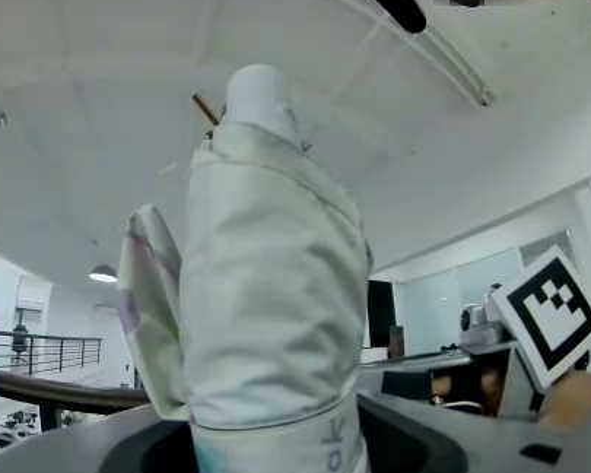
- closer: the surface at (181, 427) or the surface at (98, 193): The surface at (181, 427).
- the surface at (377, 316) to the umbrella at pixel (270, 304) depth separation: 438 cm.
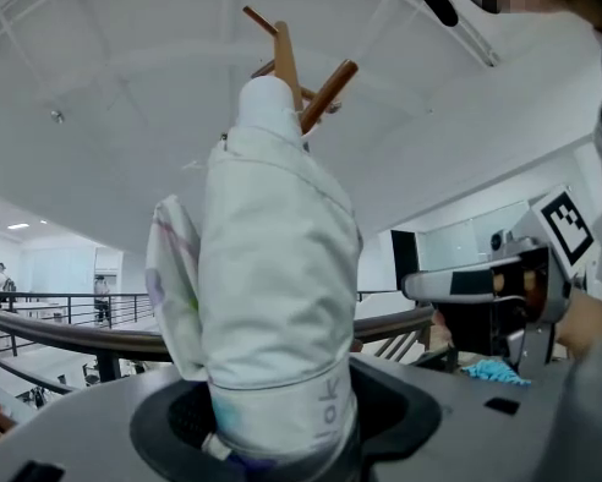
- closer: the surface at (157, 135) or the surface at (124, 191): The surface at (157, 135).
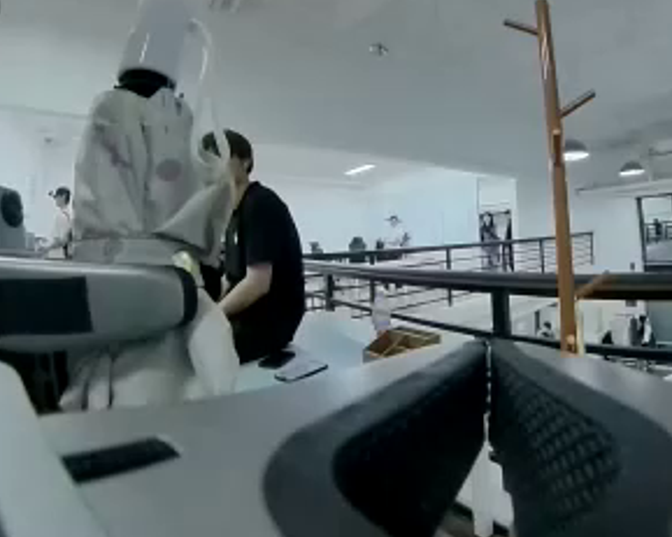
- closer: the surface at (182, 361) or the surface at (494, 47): The surface at (182, 361).
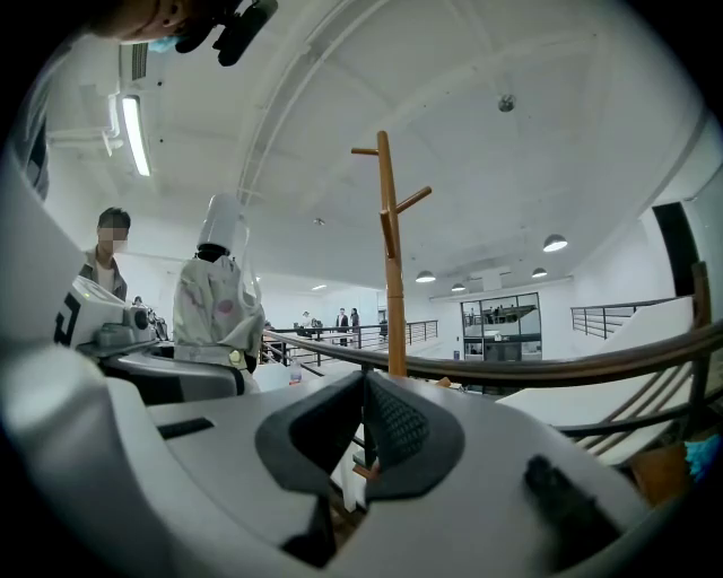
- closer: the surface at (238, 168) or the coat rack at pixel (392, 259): The coat rack at pixel (392, 259).
